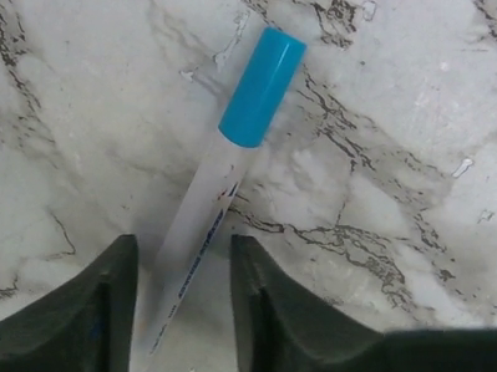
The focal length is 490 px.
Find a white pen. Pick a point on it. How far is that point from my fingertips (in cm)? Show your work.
Where the fingertips would meet: at (184, 244), depth ≈ 14.9 cm
White pen: at (277, 54), depth ≈ 12.4 cm
Forward = object depth - fingertip depth = 12.4 - 14.9 = -2.5 cm
Right of the fingertips ≈ 2.5 cm
Down from the fingertips ≈ -5.1 cm
Straight-line distance = sqrt(forward^2 + right^2 + down^2) = sqrt((-2.5)^2 + 2.5^2 + (-5.1)^2) = 6.2 cm
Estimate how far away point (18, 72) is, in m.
0.139
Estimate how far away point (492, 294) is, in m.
0.151
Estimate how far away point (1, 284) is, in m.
0.164
